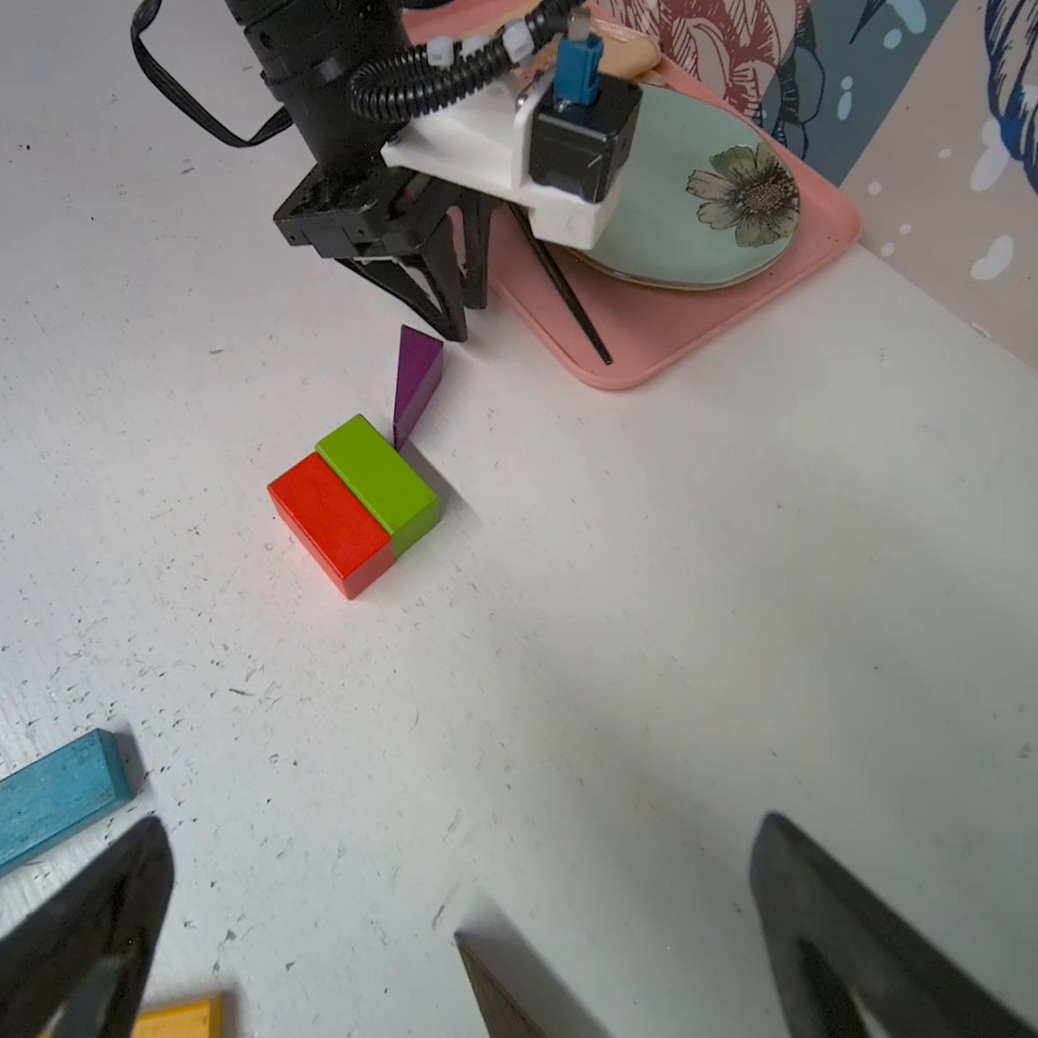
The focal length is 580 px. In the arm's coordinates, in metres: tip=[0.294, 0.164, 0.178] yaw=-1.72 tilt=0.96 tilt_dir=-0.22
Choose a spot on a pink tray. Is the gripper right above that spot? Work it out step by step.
Pink tray: pixel (655, 326)
Going straight down, the gripper lands at: (425, 848)
Offset right in the picture ~ 0.135 m
Offset up in the picture ~ 0.274 m
Picture right, in the arm's axes = (cos(yaw), sin(yaw)) = (cos(-1.72), sin(-1.72)) = (-0.149, -0.989)
Picture up, in the arm's axes = (-sin(yaw), cos(yaw)) = (0.989, -0.149)
Move = offset right * picture right + offset up * picture up = 0.135 * (-0.149, -0.989) + 0.274 * (0.989, -0.149) = (0.251, -0.174) m
New position = tip + move = (0.294, 0.164) + (0.251, -0.174) = (0.545, -0.010) m
Length of the move = sqrt(0.251**2 + (-0.174)**2) = 0.305 m
Lined up (within 0.02 m)? 0.305 >= 0.02, so no
